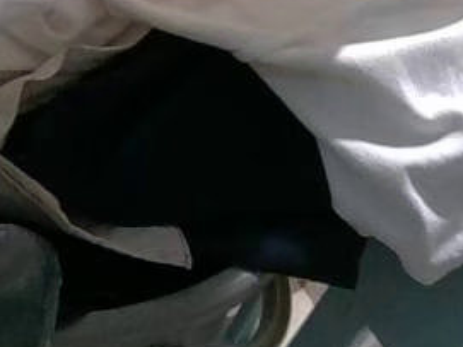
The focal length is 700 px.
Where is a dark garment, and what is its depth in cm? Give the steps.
Pixel: (169, 135)
Edges: (71, 88), (359, 252)
Apparent span = √((359 − 71)² + (252 − 88)²) = 331 px
Actual span ≈ 14.9 cm
Depth = focal length × actual span / apparent span = 700 × 14.9 / 331 = 31.5 cm
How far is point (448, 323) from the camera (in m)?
0.392
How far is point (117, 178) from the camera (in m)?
0.303
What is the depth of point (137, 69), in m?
0.293
